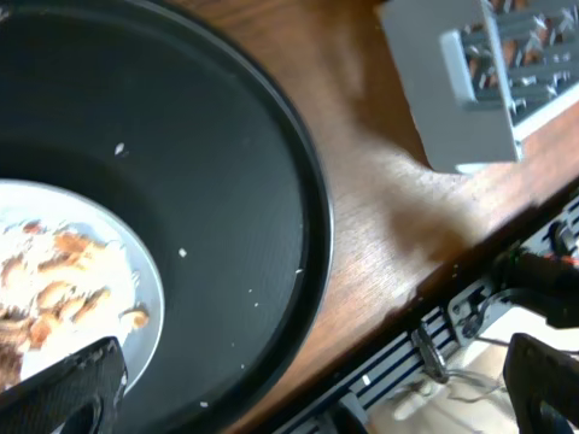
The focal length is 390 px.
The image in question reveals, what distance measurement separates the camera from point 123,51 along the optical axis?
0.271 metres

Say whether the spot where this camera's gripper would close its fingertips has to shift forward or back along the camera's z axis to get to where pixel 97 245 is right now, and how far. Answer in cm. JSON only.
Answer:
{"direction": "forward", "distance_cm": 18.9}

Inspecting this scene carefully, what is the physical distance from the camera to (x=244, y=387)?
1.170ft

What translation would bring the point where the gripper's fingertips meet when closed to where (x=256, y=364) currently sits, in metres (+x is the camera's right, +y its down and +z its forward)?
(-0.036, 0.101, 0.266)

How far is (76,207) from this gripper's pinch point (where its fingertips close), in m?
0.241

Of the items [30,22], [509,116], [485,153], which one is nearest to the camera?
[30,22]

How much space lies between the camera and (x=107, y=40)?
10.50 inches

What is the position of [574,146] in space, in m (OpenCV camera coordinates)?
(0.356, -0.088, 0.460)

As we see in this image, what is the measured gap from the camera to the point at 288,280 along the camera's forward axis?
355mm

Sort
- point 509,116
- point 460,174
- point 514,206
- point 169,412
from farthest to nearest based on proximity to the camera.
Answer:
1. point 514,206
2. point 460,174
3. point 169,412
4. point 509,116

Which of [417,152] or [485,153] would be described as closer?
[485,153]

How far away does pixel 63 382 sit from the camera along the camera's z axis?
76 millimetres

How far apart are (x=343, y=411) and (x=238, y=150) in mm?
269

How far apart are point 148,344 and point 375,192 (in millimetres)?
236

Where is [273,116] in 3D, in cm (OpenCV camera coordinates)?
(-1.2, -8.0, 31.5)

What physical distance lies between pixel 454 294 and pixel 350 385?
0.144m

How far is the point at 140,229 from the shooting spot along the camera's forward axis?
301mm

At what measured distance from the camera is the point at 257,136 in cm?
31.6

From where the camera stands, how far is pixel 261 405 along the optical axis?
1.237 feet

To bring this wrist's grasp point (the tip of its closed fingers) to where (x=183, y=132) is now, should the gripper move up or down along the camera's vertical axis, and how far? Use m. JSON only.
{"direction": "up", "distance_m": 0.097}

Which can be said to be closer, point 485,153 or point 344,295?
point 485,153

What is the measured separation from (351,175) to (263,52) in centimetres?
12.9

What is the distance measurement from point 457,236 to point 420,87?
0.575 feet

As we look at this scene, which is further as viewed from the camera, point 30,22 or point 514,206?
point 514,206

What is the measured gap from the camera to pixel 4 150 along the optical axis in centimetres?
26.2

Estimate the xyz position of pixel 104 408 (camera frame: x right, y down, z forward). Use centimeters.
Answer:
(-4.1, 4.2, 8.9)

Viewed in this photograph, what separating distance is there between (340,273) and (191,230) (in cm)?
14.8
